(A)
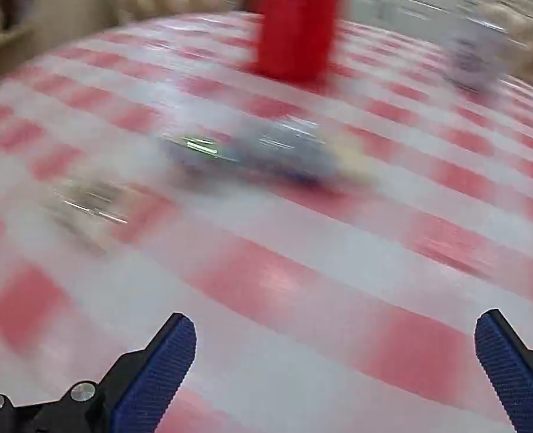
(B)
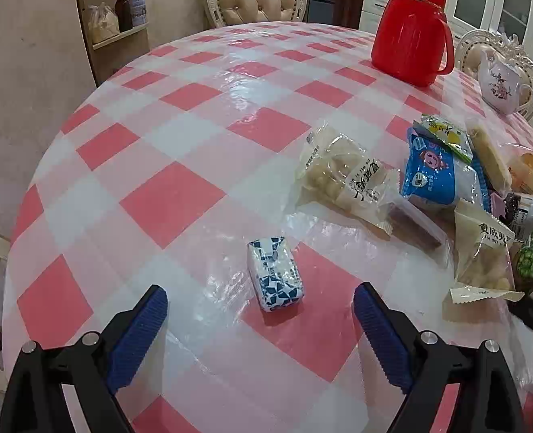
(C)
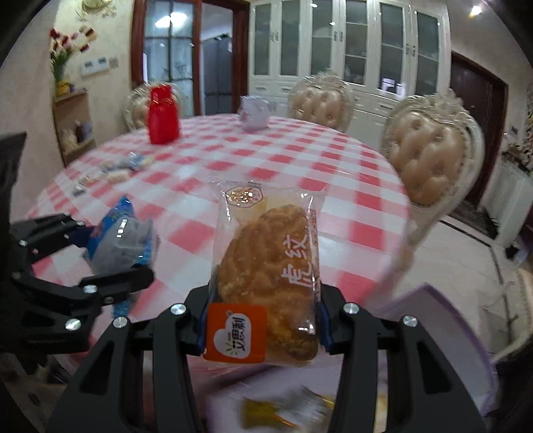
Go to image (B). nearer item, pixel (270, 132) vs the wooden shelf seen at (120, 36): Pixel (270, 132)
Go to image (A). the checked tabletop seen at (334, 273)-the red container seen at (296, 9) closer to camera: The checked tabletop
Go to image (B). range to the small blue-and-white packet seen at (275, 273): 11 centimetres
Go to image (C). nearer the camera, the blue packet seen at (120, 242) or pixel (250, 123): The blue packet seen at (120, 242)
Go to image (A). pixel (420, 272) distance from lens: 23 centimetres
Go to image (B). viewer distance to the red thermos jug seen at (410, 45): 29 centimetres
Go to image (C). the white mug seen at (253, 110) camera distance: 73 centimetres
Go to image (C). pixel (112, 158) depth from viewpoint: 59 centimetres
